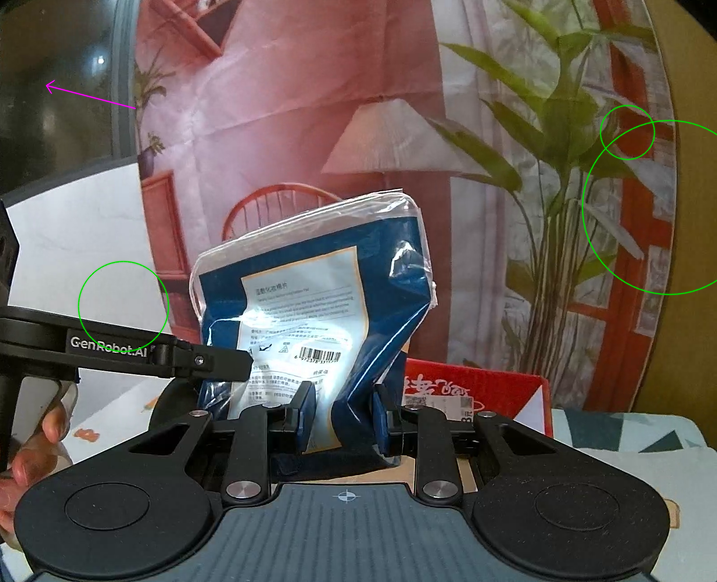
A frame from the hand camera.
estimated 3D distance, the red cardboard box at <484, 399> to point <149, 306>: 46 in
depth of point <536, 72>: 13 in
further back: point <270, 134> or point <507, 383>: point <270, 134>
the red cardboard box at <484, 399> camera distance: 12 in
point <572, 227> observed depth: 16 in
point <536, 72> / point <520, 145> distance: 5 in
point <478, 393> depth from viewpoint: 12 in
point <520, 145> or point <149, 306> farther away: point <149, 306>
